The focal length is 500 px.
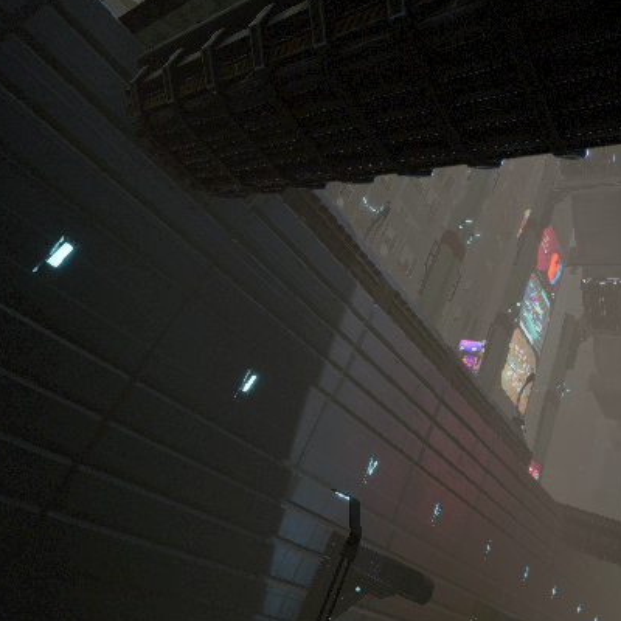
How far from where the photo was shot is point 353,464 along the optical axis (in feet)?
57.2

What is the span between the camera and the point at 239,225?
44.0 ft

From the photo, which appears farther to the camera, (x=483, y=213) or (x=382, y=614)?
(x=483, y=213)

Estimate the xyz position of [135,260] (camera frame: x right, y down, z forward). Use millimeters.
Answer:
(-3817, -1190, 11747)

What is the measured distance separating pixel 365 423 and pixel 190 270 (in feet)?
27.8

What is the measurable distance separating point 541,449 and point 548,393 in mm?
4907

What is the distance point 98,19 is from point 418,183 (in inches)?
1197

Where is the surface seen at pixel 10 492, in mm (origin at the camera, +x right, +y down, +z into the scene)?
(-5460, 3313, 10500)

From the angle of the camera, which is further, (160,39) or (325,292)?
(325,292)

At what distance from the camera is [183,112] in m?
10.7

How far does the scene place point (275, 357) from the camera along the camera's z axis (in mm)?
14726

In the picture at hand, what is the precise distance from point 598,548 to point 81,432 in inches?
1271

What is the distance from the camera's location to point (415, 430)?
64.1ft

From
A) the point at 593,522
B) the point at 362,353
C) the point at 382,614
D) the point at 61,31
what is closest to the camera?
the point at 61,31

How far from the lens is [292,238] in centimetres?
1450

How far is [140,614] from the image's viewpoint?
12668 mm

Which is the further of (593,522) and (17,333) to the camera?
(593,522)

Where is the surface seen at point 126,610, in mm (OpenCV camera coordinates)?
(-3946, 6595, 12427)

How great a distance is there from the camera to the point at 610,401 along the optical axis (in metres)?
46.2

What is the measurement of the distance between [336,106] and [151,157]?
589 cm

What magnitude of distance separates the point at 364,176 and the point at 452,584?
2092 cm

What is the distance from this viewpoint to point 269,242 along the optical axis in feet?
45.8

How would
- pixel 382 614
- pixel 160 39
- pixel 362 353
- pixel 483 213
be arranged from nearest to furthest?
pixel 160 39 → pixel 362 353 → pixel 382 614 → pixel 483 213
